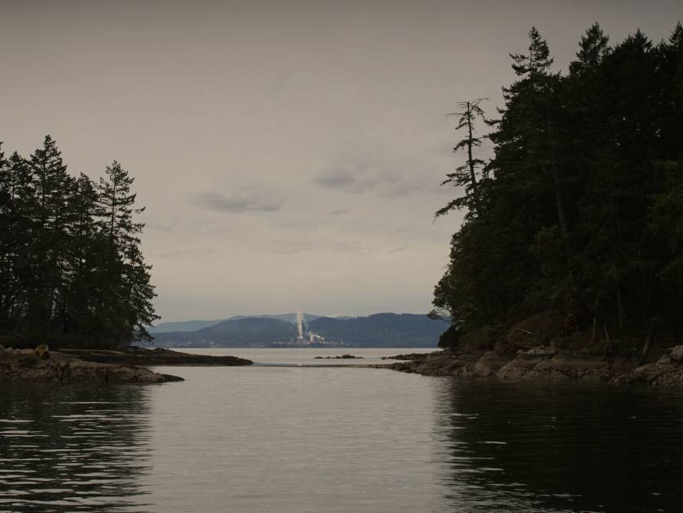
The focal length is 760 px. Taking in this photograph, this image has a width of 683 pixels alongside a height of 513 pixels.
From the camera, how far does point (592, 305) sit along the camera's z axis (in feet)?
191

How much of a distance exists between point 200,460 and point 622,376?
126 ft

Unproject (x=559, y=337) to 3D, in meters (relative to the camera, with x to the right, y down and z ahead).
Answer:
(17.27, 6.42, 61.39)

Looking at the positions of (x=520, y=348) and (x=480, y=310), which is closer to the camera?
(x=520, y=348)

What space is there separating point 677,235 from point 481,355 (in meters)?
24.1

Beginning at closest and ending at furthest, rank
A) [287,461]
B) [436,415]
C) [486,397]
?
[287,461]
[436,415]
[486,397]

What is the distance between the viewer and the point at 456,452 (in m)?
19.6

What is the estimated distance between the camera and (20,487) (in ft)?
46.4

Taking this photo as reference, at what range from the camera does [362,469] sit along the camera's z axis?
16.9 metres

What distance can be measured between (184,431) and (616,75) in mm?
49482

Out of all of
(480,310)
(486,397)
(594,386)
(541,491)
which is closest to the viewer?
(541,491)

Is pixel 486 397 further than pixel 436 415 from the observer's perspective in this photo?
Yes

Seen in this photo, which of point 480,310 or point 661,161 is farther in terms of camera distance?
point 480,310

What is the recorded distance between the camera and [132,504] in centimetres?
1282

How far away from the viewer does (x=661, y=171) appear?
189 ft

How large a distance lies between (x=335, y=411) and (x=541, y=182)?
3776 centimetres

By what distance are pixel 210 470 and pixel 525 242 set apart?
56538 millimetres

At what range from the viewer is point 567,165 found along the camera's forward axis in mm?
64514

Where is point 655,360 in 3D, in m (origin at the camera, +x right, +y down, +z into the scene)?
(21.20, 7.01, 52.65)

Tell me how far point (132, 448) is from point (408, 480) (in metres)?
8.32

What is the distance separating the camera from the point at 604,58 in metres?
64.0

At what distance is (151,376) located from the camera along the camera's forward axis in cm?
5434

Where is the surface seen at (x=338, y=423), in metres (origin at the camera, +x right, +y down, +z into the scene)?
(-0.12, 6.06, 27.64)
